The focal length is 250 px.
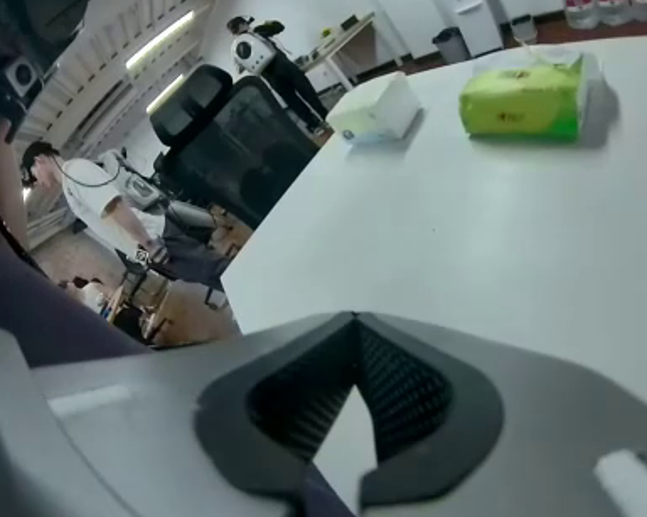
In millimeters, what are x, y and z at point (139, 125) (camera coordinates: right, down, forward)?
(-4075, -2561, 4451)

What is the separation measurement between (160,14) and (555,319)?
5.68 meters

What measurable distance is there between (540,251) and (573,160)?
10.3 cm

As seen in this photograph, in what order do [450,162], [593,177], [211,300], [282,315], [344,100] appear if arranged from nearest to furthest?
[593,177]
[450,162]
[282,315]
[344,100]
[211,300]

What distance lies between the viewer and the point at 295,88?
251.9cm

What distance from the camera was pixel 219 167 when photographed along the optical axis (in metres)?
0.89

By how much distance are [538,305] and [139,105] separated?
6696mm

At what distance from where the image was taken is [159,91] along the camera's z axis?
14.425ft

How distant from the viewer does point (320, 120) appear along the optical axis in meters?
2.74

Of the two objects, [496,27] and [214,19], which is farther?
[214,19]

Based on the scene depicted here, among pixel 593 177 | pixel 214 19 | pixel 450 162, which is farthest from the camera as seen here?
pixel 214 19

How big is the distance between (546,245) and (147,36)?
5.57m

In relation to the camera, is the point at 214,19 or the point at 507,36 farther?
the point at 214,19

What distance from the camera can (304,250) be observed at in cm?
38.6

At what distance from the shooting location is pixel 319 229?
0.38m

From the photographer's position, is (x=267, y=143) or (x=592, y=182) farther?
(x=267, y=143)

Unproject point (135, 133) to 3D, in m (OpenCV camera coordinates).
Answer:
(-4.129, -2.378, 4.481)

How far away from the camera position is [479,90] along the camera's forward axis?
206 millimetres

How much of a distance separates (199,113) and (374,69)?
297.7cm

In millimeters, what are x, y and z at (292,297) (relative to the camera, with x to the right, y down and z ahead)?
(-42, 52, 350)

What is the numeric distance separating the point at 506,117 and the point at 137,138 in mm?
6437

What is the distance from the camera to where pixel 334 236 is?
352 mm

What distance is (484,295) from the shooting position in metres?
0.18
